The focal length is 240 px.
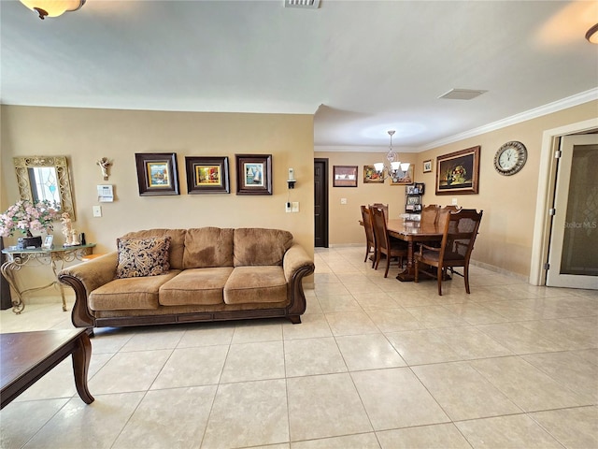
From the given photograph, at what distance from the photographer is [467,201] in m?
4.40

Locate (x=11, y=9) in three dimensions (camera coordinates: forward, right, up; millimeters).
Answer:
(1425, -1727, 1289)

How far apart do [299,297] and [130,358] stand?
1439mm

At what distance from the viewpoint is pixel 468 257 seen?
298cm

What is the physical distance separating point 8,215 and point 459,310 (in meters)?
4.78

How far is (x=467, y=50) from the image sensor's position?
1.86m

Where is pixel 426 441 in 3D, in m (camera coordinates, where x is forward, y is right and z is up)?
(1.19, 0.64, -1.09)

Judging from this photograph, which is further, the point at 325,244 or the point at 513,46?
the point at 325,244

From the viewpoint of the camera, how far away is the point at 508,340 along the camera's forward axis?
2.02 metres

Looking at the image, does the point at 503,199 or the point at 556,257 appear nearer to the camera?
the point at 556,257

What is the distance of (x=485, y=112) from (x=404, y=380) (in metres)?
3.62

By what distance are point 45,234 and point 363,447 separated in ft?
12.5

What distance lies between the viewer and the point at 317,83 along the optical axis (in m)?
2.38

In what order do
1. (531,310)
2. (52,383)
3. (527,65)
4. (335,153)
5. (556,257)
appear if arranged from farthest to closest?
(335,153) > (556,257) > (531,310) > (527,65) > (52,383)

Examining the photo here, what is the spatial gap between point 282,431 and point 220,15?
2.46m

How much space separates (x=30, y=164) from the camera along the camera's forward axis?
2674 mm

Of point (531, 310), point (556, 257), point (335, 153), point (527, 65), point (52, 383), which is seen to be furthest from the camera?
point (335, 153)

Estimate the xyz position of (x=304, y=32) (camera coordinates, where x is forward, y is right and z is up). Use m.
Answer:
(1.64, 0.04, 1.33)

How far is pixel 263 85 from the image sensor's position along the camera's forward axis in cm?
240

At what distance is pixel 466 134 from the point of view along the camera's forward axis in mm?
4281

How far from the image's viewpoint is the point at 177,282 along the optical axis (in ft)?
7.25

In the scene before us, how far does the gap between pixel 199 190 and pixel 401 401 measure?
283 cm

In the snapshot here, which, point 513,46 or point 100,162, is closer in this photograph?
point 513,46
